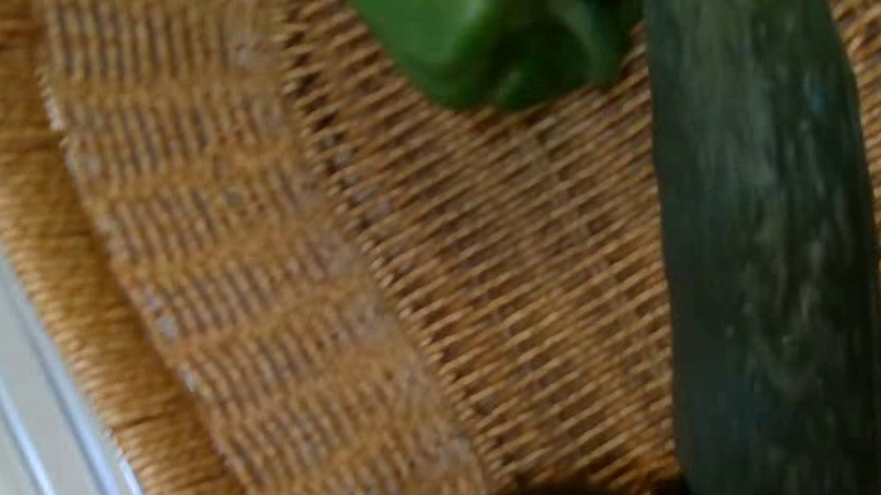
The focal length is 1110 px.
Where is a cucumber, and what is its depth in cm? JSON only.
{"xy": [771, 250], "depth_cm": 15.2}
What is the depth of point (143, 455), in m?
0.286
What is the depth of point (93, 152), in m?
0.300
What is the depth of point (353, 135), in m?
0.314
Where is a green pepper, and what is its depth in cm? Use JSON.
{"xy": [505, 4], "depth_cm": 23.5}
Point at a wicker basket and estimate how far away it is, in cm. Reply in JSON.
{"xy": [348, 309], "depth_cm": 32.0}
